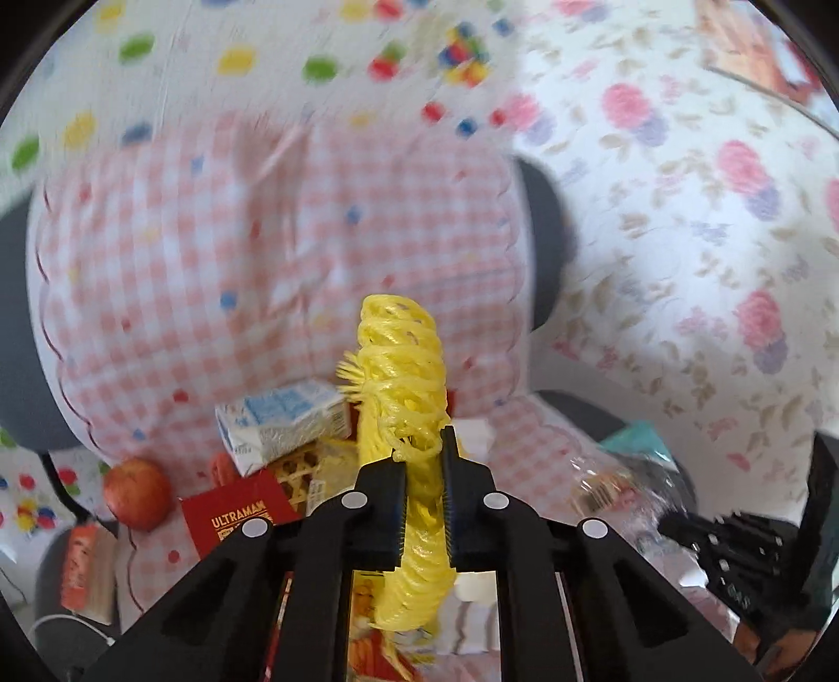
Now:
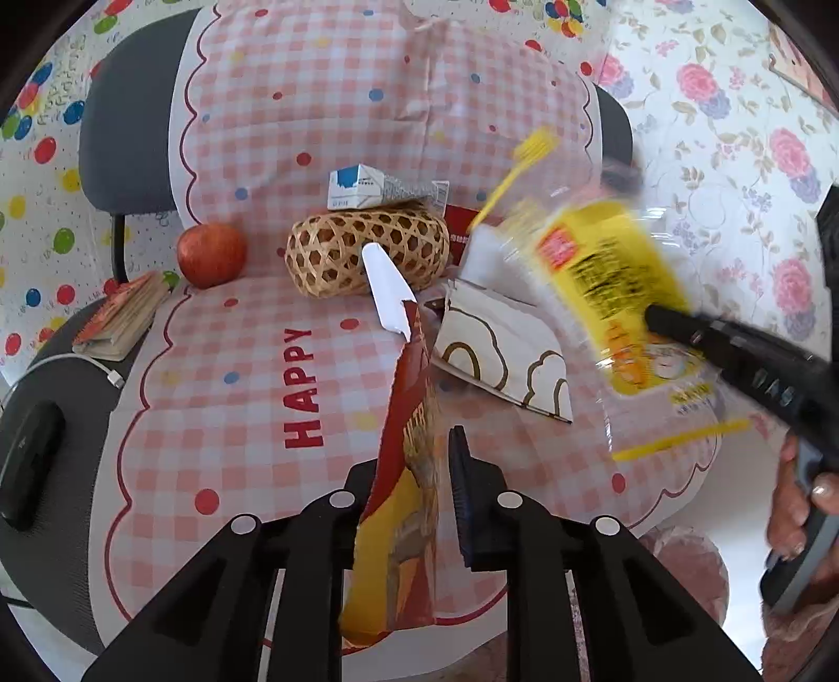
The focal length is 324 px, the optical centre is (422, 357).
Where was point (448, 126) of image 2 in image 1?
[330, 304]
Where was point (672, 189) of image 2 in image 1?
[613, 243]
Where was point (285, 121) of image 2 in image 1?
[144, 358]
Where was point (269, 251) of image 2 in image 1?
[190, 475]
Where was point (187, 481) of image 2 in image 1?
out of view
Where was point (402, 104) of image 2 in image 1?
[265, 297]
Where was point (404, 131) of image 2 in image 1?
[278, 330]
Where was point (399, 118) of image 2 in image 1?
[267, 316]
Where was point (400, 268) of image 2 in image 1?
hidden
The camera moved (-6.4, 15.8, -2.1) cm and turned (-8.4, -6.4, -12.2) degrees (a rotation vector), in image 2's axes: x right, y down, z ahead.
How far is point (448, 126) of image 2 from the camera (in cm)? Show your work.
Same point in image 1: (330, 304)
Lens distortion: too large to triangulate
Estimated depth ~ 29.7 cm
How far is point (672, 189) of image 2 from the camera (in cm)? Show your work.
Same point in image 1: (613, 243)
Lens distortion: too large to triangulate
Estimated depth ~ 47.2 cm
